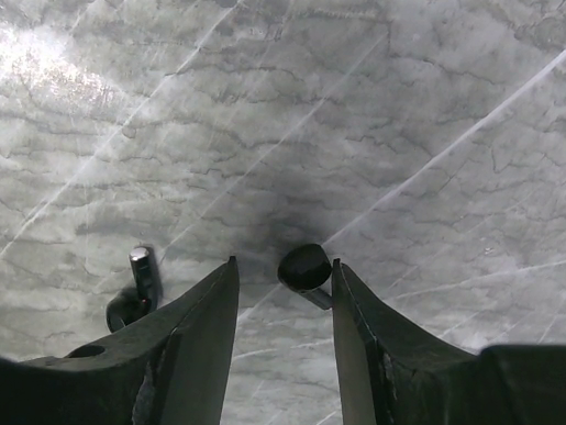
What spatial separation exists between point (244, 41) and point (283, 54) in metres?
0.011

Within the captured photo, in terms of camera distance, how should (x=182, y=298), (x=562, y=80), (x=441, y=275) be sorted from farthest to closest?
(x=441, y=275) → (x=562, y=80) → (x=182, y=298)

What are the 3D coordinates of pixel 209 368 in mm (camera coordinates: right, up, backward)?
(-18, -38, -106)

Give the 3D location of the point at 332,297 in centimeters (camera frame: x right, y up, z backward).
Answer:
(1.7, -2.9, -14.6)

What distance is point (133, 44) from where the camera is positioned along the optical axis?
4.37 inches

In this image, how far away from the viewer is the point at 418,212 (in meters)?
0.148

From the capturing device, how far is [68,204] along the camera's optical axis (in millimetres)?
131

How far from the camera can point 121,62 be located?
11.3 cm

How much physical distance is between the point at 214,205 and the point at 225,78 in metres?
0.040

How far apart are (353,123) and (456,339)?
114mm

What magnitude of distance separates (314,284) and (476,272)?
6.6cm

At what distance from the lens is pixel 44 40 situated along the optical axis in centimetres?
10.8

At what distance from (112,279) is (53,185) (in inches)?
1.47

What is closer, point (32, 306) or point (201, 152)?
point (201, 152)

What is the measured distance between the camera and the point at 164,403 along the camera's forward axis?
0.236 feet

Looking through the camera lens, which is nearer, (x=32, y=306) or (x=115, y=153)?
(x=115, y=153)

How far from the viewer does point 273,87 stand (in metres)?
0.121

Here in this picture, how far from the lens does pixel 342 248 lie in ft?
0.498

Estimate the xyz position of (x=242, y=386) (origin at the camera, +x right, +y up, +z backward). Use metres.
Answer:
(-0.017, -0.074, -0.183)

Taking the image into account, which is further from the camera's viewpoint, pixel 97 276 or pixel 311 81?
pixel 97 276

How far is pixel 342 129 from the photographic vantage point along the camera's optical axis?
0.424 feet

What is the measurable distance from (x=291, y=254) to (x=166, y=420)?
8.2cm

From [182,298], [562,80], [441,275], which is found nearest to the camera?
[182,298]
